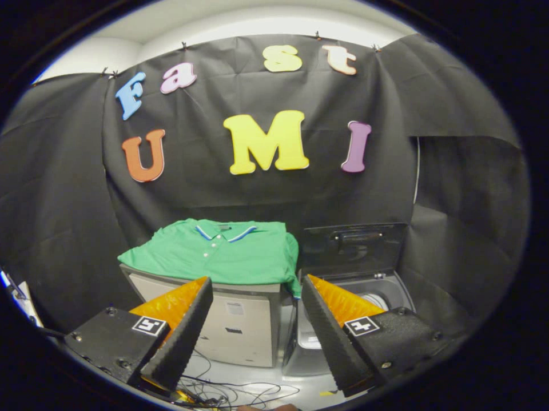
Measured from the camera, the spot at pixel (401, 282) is 472 millimeters away.
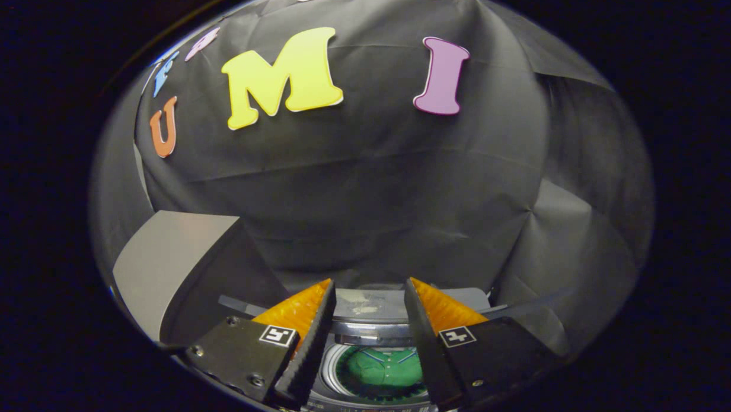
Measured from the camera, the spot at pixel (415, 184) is 592 millimeters away.
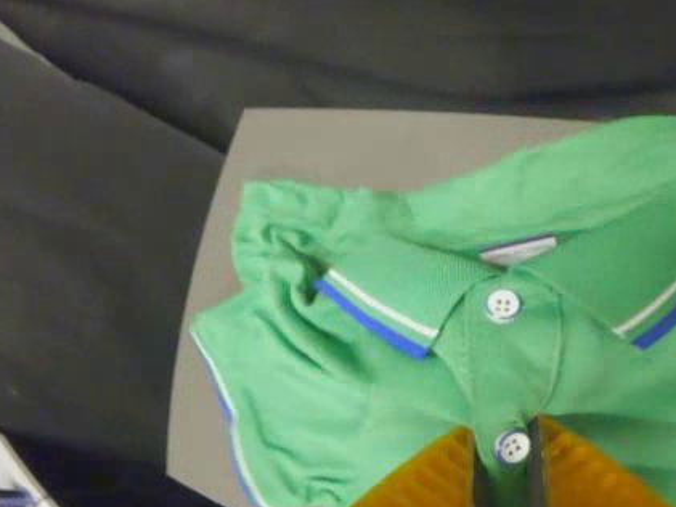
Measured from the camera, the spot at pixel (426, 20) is 662 millimeters away.
